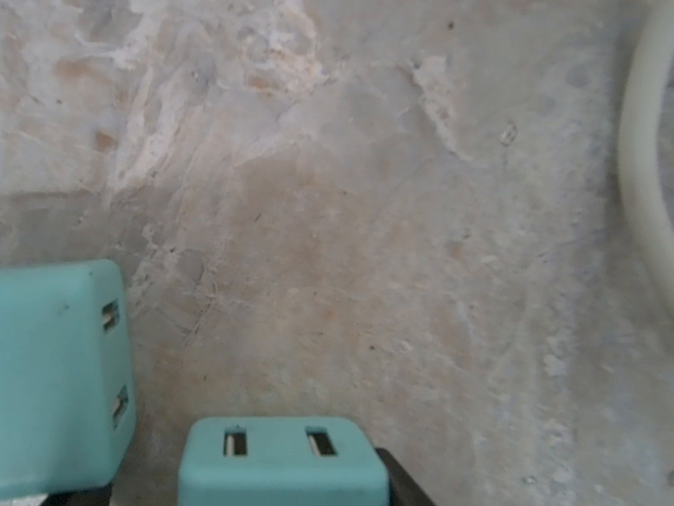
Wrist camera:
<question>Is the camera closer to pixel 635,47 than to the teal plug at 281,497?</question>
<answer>no</answer>
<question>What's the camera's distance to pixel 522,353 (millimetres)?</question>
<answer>The depth is 112 millimetres.</answer>
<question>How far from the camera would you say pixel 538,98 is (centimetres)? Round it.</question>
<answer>That's 11 centimetres.</answer>
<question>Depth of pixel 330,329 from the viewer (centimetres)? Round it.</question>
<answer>10 centimetres or so.</answer>
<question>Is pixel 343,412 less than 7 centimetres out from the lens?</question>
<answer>no</answer>
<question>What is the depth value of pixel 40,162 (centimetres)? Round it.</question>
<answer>About 8 centimetres from the camera.</answer>
